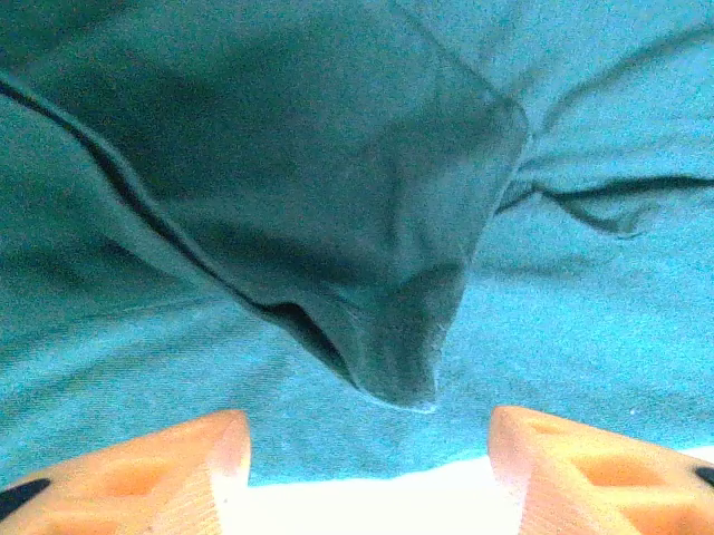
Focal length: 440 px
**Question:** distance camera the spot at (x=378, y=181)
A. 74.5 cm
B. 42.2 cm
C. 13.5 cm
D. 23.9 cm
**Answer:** C

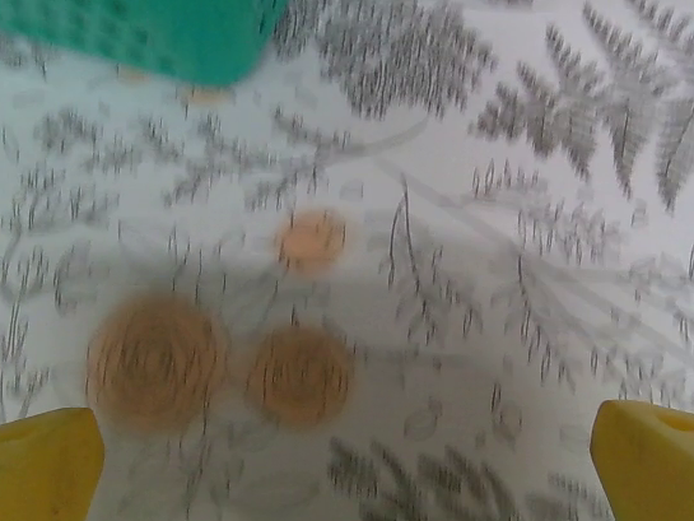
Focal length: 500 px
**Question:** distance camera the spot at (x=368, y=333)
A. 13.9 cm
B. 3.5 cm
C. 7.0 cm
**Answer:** A

